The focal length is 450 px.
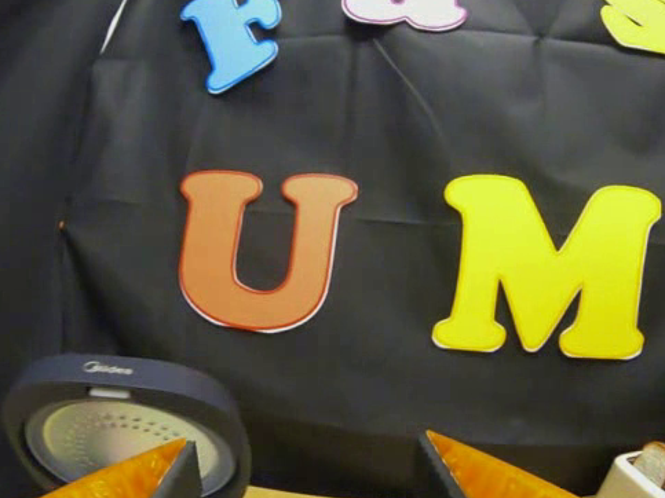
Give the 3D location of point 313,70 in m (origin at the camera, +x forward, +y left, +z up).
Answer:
(0.716, 0.032, 0.360)

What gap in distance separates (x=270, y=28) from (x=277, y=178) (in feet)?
1.166

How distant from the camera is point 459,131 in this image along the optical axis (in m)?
0.606

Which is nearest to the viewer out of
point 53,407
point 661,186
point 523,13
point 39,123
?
point 53,407

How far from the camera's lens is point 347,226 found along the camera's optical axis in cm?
67.1

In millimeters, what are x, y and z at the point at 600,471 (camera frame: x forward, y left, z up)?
(533, -451, -410)

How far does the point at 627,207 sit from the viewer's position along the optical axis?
0.508 m

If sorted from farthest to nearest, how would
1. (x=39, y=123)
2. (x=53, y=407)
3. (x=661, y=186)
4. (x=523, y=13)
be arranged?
(x=39, y=123)
(x=523, y=13)
(x=661, y=186)
(x=53, y=407)

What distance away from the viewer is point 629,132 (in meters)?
0.511

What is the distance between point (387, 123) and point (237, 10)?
45.4cm

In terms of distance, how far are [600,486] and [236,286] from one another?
761 mm

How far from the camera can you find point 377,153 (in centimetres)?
66.7

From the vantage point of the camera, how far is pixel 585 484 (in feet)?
1.797

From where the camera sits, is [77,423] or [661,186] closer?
[77,423]

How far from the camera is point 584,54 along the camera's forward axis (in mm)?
533

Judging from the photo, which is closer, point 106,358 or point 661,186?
point 106,358

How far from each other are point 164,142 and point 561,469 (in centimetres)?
98.9

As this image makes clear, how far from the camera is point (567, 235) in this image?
1.762ft

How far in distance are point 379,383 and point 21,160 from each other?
0.838m

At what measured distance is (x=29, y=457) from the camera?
0.288 m

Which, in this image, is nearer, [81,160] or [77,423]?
[77,423]

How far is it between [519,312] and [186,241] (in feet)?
1.859

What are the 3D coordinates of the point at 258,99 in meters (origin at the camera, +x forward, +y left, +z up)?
(0.756, 0.135, 0.315)
